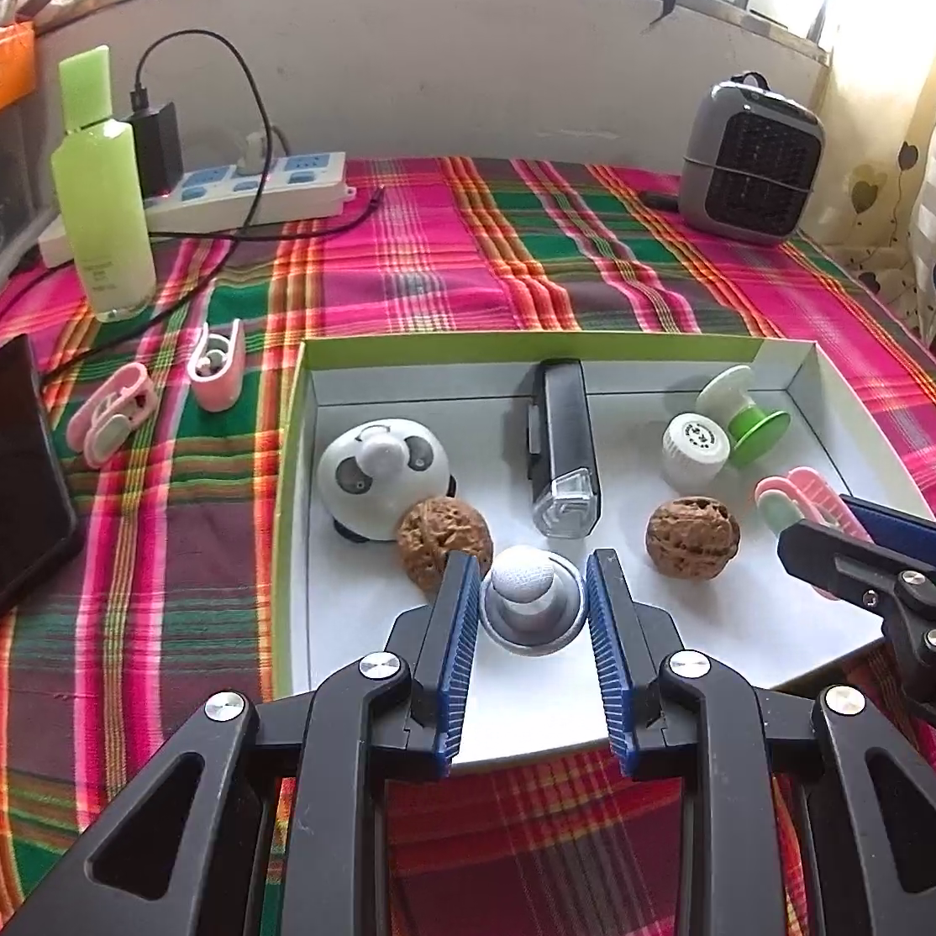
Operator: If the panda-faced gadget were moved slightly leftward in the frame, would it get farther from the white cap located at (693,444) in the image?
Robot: Yes
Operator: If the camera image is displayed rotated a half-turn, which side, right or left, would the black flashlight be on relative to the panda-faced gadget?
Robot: Left
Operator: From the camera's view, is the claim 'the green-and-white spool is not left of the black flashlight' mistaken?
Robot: No
